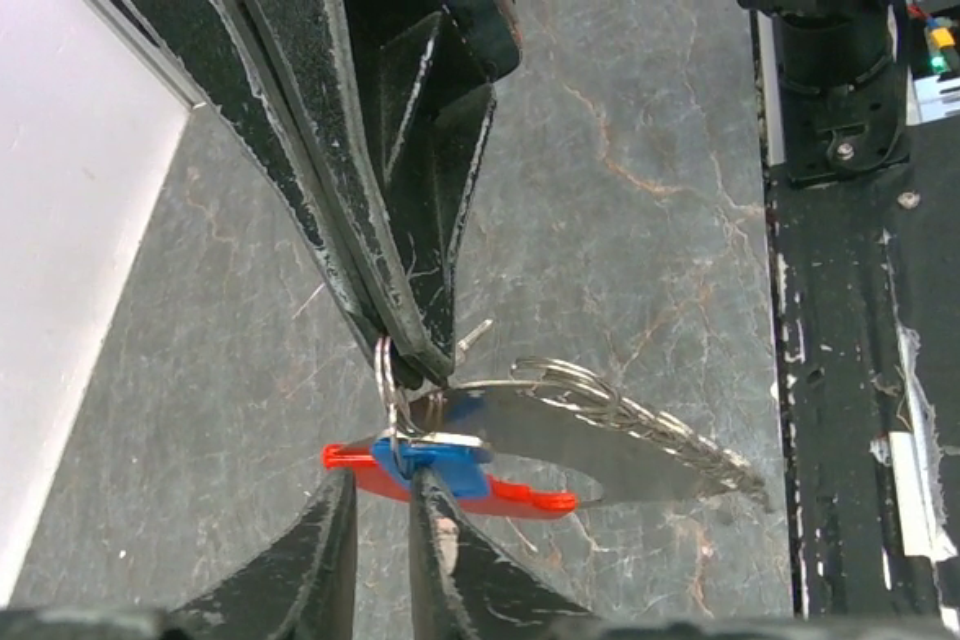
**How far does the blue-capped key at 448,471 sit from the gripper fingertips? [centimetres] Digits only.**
1.4

